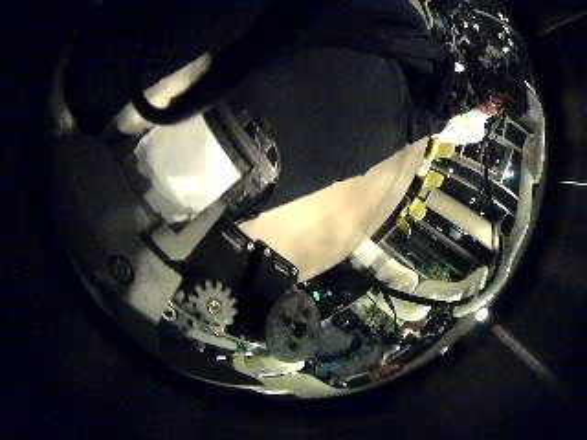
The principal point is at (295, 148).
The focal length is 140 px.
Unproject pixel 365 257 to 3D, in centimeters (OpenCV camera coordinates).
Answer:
(26.1, 40.7, 39.2)

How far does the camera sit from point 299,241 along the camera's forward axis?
0.195 metres

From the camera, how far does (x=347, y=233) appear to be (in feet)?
0.887

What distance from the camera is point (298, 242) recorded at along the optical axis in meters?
0.194

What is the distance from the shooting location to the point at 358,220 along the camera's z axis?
0.271 m

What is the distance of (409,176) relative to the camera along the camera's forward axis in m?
0.374

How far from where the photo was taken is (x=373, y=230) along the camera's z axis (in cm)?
37.0

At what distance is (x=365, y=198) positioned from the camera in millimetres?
246

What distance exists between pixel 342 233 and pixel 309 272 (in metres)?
0.147

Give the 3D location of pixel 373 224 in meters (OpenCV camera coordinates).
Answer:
(0.227, 0.223, 0.340)

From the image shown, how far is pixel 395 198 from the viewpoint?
36.3cm

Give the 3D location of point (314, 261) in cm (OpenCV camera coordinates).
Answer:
(4.2, 25.3, 25.4)

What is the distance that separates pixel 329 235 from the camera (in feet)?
0.761
